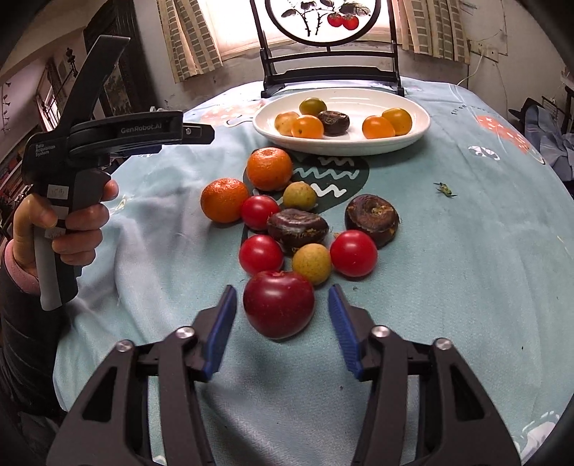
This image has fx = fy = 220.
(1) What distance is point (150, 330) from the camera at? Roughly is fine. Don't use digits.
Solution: thirteen centimetres
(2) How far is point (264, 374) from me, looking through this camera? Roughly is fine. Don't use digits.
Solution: eleven centimetres
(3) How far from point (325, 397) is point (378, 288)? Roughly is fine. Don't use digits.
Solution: seven centimetres
